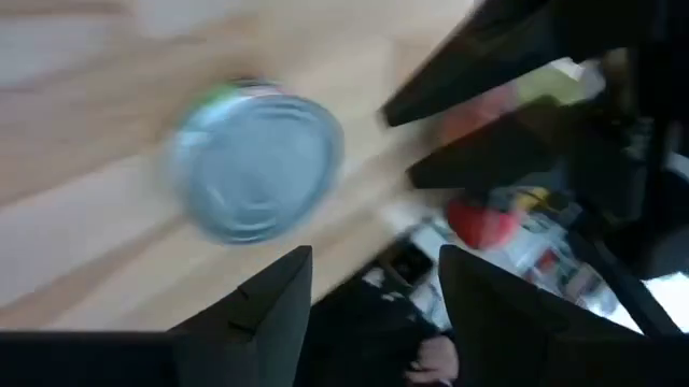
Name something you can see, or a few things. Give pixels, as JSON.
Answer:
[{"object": "lid", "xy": [259, 167]}]

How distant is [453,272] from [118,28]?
146 mm

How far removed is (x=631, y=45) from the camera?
91 mm

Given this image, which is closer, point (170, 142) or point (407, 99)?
point (407, 99)

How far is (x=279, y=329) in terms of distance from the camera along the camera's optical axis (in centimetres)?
7.1

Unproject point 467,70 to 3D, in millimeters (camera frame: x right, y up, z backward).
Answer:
(41, 43, -118)

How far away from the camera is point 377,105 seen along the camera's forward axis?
0.817ft

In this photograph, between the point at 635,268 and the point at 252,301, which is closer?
the point at 252,301

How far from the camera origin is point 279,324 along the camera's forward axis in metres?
0.071

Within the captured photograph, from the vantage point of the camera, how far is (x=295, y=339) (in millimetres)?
85

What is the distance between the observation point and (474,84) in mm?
118

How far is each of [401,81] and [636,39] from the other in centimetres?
17.1

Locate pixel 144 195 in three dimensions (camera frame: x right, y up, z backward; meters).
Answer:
(-0.100, 0.001, -0.171)

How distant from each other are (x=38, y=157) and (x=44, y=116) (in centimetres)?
1.7

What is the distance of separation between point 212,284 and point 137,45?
0.158 metres

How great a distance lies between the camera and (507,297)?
7.2cm

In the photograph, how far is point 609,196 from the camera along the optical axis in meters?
0.128

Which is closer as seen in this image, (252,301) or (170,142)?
(252,301)
